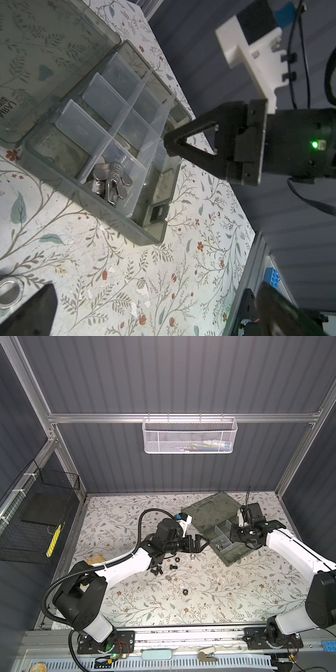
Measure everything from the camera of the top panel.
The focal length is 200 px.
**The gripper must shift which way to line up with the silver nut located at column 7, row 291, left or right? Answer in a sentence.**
Relative to the end effector, the silver nut located at column 7, row 291 falls on the left.

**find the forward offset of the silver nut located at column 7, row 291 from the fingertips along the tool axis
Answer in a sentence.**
Only counting the approach direction, the silver nut located at column 7, row 291 is forward of the fingertip plane by 5.9cm.

